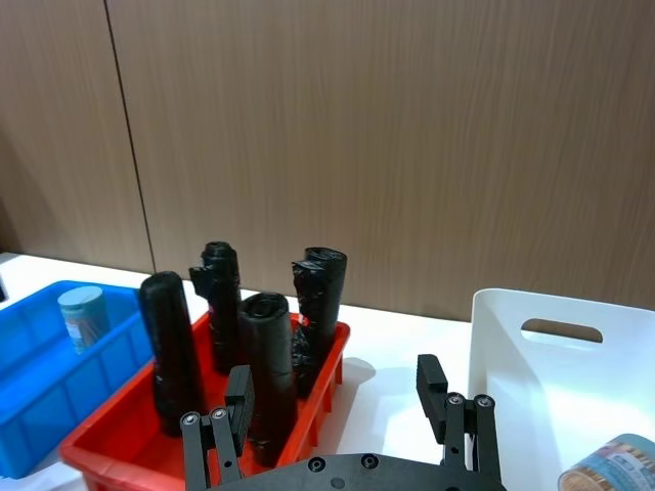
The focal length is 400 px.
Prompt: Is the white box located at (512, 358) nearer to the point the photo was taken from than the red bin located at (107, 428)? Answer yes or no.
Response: No.

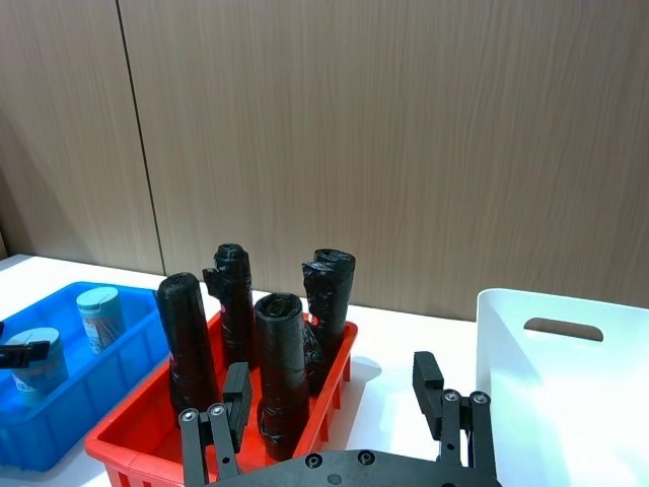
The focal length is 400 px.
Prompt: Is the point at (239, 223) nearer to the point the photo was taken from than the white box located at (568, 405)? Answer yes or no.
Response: No.

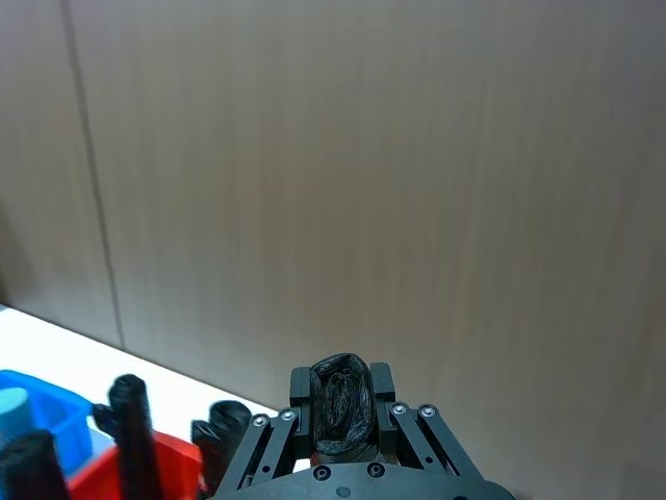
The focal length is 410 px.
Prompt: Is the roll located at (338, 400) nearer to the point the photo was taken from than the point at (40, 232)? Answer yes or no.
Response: Yes.

